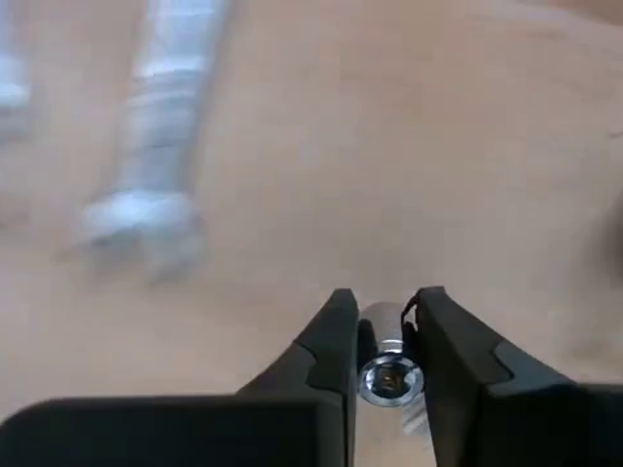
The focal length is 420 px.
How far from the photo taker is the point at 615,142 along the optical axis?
10.1 cm

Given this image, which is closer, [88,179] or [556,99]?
[556,99]

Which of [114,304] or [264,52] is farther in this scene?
[114,304]

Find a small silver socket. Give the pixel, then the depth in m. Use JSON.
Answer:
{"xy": [390, 370], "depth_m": 0.088}

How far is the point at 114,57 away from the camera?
0.115m

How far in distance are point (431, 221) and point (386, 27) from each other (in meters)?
0.051

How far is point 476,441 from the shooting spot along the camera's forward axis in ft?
0.193

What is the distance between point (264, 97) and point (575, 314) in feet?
0.360

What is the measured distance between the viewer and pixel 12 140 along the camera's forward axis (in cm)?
12.8

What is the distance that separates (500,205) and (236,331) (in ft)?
0.298

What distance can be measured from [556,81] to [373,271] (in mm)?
70

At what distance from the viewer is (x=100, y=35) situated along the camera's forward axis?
0.371ft

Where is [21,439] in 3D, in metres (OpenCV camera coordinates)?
(-0.025, 0.018, 0.038)

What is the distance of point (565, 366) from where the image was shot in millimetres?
127

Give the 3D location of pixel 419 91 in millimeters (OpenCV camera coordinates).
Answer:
(28, -36, 105)

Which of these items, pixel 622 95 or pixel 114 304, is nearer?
pixel 622 95

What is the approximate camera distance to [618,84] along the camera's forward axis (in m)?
0.096

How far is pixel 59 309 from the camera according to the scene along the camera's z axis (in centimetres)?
14.9
